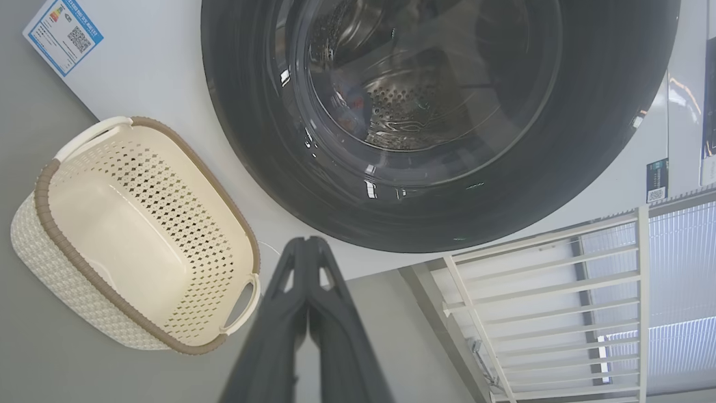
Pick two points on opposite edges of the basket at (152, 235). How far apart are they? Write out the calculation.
Actual size ~ 23.8 cm
Endpoints: (76, 312), (213, 175)
Apparent size = sqrt((213 - 76)**2 + (312 - 175)**2) = 194 px
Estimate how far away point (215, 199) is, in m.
0.525
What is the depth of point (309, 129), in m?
0.455
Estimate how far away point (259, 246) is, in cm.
59.2
